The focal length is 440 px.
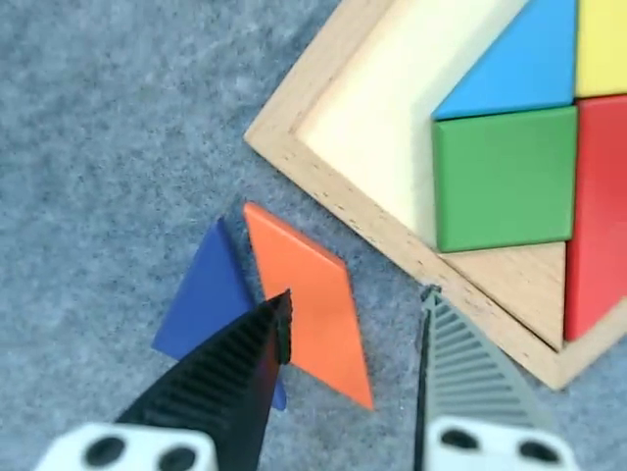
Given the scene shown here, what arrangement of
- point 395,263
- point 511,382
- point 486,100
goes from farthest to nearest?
point 395,263 > point 486,100 > point 511,382

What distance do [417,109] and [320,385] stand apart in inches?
3.62

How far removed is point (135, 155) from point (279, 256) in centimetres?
5.2

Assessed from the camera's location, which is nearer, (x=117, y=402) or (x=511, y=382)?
(x=511, y=382)

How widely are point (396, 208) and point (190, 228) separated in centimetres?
6.2

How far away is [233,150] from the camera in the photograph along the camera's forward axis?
0.13 m

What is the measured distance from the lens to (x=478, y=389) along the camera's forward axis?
86mm

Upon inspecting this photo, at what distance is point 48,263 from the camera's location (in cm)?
14.1

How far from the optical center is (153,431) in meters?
0.07

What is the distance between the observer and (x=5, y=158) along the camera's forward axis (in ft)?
0.43

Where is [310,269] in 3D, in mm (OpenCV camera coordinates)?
(-1, 9, 128)

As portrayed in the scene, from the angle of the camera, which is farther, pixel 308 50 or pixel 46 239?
pixel 46 239

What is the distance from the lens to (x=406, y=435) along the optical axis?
0.498 feet

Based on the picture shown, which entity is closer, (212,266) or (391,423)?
(212,266)

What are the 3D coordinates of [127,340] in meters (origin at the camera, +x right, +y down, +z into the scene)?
(-0.061, 0.034, 0.147)

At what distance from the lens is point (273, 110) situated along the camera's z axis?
0.12m

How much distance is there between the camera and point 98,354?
0.15 metres

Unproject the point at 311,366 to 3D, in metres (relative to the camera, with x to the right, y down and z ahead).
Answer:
(-0.001, 0.040, 0.136)

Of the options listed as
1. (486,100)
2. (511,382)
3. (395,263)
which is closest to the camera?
(511,382)

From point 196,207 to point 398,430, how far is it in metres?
0.10

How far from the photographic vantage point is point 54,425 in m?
0.16

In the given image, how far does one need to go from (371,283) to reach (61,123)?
10.3cm

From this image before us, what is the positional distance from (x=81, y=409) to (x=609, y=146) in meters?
0.18
